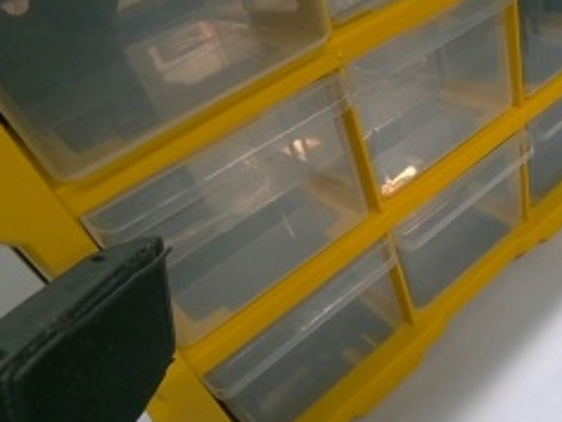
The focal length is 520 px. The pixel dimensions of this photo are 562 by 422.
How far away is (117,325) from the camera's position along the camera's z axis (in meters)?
0.079

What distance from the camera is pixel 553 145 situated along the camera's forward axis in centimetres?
34.8

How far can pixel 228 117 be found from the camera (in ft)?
0.662

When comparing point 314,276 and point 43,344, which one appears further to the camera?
point 314,276

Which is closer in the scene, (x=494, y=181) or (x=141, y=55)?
(x=141, y=55)

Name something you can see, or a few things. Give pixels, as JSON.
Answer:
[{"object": "clear drawers", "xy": [318, 342]}]

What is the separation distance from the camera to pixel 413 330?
0.315 m

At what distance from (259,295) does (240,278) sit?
15 mm

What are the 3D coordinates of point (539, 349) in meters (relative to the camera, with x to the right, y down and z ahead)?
(0.162, 0.087, 0.299)

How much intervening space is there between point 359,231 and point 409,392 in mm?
121

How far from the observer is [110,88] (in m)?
0.178

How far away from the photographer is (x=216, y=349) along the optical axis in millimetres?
237

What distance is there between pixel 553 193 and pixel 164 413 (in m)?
0.309

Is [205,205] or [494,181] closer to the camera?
[205,205]

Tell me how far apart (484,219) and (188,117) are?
0.219 meters

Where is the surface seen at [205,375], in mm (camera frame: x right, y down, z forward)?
(-33, 75, 240)

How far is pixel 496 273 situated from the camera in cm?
34.6

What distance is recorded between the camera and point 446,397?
29.9cm
